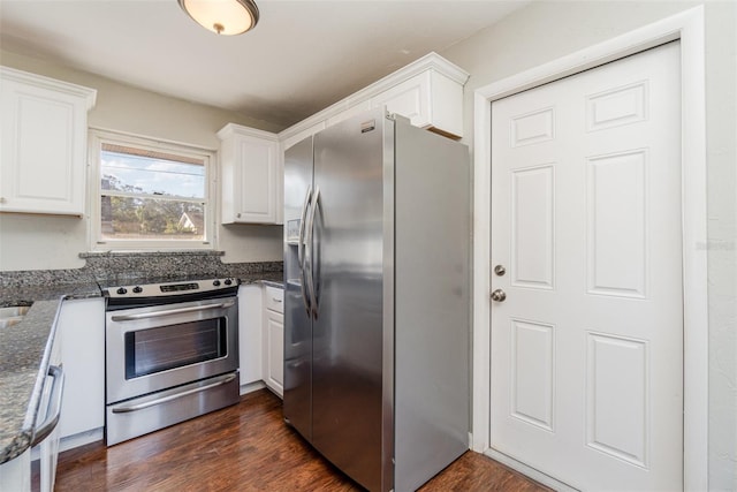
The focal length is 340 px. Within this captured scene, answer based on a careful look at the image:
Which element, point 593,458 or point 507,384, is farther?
point 507,384

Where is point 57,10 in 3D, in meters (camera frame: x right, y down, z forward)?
(-1.71, -1.29, 1.85)

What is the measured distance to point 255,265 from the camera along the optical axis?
3.36 meters

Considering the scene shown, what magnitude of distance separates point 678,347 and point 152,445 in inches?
109

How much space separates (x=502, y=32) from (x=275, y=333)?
245 cm

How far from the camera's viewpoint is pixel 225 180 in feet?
10.0

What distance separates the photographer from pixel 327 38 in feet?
6.82

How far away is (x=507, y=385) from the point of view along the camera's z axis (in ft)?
6.29

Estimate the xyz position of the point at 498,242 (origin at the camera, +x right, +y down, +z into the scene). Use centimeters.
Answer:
(75, -2, 195)

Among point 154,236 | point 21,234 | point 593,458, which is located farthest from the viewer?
point 154,236

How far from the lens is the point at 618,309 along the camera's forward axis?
5.01 feet

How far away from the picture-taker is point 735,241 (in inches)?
47.4

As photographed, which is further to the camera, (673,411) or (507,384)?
(507,384)

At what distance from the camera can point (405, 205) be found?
160 cm

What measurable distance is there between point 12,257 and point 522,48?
3423 mm

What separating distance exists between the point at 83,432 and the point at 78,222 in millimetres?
1441

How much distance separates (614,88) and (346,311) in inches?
63.9

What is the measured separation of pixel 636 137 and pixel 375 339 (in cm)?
145

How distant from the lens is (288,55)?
2277 millimetres

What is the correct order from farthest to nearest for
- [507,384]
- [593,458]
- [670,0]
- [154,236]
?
[154,236], [507,384], [593,458], [670,0]

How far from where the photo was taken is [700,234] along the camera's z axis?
1265 millimetres

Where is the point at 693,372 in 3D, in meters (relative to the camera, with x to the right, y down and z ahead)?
(1.24, 0.48, 1.28)

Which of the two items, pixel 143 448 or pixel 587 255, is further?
pixel 143 448
